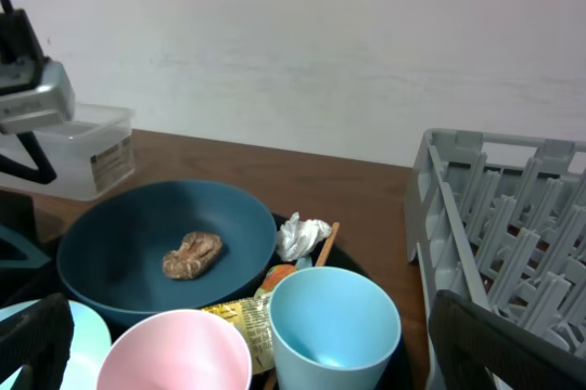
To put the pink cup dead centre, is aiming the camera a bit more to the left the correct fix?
Yes

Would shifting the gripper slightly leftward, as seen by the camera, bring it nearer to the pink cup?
Yes

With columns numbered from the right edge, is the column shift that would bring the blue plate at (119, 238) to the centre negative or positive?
Negative

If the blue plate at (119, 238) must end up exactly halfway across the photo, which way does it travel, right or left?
Right

